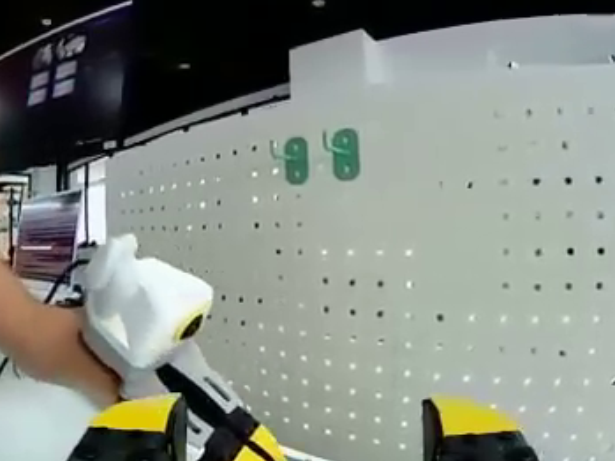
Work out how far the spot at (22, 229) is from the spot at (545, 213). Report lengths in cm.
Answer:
They're about 114.6 centimeters apart.
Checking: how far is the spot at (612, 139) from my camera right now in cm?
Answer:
20.2 centimeters.
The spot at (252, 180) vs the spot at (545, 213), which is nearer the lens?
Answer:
Pretty sure it's the spot at (545, 213).
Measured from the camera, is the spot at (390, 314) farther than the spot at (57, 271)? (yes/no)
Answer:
no
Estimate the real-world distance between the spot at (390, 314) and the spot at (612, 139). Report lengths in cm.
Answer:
About 23.1 centimeters.
